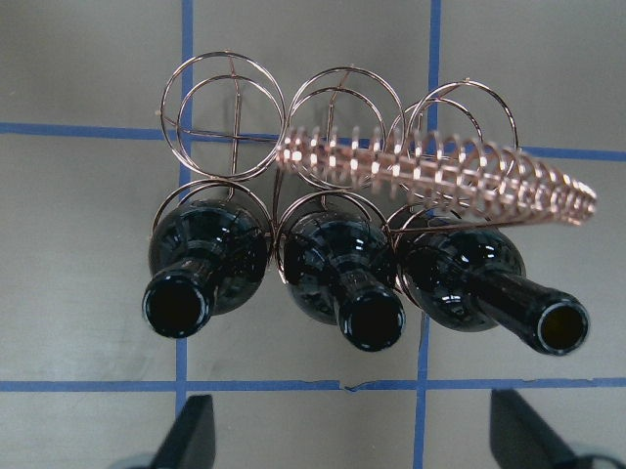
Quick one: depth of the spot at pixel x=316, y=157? 12.8 centimetres
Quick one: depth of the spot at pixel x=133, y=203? 42.2 centimetres
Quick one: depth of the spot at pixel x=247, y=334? 44.0 centimetres
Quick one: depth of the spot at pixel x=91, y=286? 42.3 centimetres
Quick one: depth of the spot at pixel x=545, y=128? 45.6 centimetres
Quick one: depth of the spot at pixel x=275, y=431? 44.7 centimetres
